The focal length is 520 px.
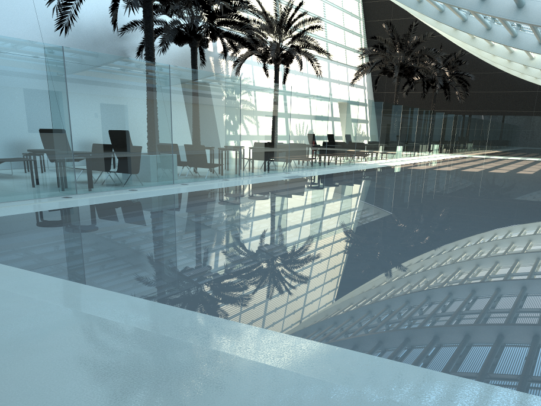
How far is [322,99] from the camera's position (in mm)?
19304

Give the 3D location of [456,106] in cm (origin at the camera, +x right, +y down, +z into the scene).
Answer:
(1334, -679, 3897)

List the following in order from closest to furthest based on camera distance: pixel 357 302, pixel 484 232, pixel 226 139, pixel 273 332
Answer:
pixel 273 332 → pixel 357 302 → pixel 484 232 → pixel 226 139

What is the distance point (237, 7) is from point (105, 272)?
16.0 m

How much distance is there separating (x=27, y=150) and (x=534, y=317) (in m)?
8.64

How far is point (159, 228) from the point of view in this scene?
292 inches

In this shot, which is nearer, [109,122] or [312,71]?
[109,122]

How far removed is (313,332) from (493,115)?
37970mm

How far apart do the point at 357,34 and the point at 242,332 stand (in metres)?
39.5

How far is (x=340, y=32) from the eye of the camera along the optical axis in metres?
37.8

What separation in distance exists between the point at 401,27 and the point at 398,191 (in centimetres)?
3065

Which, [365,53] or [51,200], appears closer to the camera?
[51,200]

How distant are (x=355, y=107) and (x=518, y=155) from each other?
1919 cm

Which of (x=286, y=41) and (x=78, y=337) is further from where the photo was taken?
(x=286, y=41)

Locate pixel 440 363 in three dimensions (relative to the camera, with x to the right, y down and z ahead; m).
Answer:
(1.09, 1.01, 3.15)

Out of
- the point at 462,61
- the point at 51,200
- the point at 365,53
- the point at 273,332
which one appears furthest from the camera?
the point at 462,61

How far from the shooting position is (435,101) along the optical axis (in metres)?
39.7

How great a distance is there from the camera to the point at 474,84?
125 feet

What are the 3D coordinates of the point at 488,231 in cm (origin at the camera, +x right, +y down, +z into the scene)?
(335, 43, 796)

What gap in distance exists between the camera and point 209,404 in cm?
249

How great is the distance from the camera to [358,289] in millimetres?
4712

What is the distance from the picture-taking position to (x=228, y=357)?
307cm

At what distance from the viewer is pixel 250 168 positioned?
1572 centimetres
